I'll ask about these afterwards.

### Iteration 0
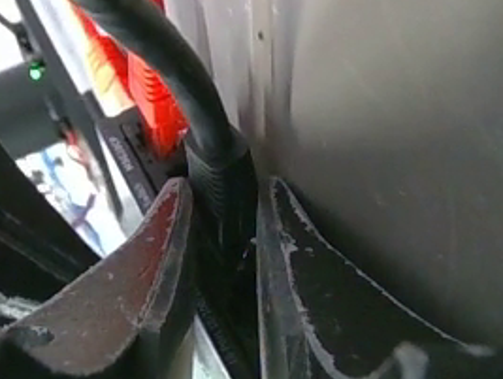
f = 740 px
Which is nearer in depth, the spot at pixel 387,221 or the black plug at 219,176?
spot at pixel 387,221

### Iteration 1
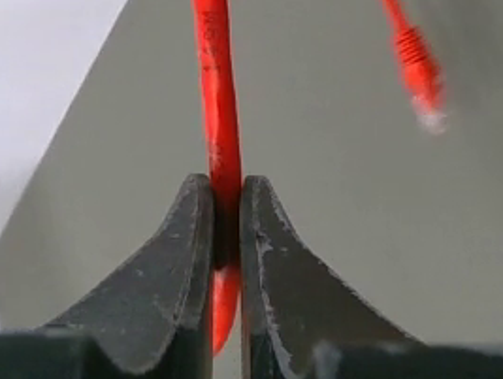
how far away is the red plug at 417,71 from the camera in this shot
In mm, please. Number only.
321
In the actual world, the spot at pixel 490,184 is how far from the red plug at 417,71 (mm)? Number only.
57
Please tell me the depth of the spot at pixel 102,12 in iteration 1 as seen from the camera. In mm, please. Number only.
556
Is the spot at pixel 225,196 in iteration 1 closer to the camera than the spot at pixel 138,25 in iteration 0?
No.
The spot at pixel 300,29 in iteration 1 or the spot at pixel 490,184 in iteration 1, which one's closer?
spot at pixel 490,184 in iteration 1
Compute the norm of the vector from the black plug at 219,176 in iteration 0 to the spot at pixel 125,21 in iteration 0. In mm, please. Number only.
46
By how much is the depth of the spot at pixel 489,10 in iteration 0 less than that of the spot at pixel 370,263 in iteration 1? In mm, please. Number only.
319
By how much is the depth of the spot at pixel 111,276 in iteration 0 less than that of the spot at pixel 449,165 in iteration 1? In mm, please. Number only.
230
